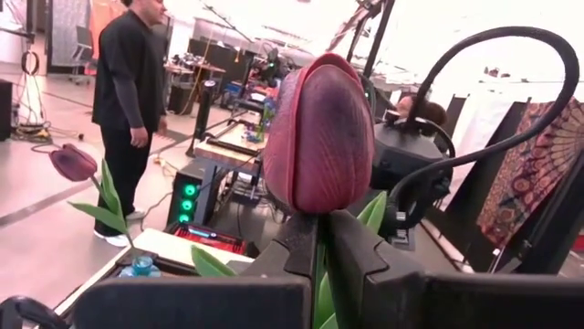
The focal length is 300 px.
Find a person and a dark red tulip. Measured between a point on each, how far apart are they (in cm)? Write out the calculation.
Person: at (132, 83), depth ≈ 157.4 cm
Dark red tulip: at (319, 132), depth ≈ 9.1 cm
Difference in the image plane ≈ 97.5 cm
Depth difference = 157.4 - 9.1 = 148.3 cm
Total distance = √(difference in the image plane² + depth difference²) = √(97.5² + 148.3²) = 177.5 cm
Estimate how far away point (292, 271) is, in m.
0.060
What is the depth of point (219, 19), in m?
4.678
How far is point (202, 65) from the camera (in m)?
4.969
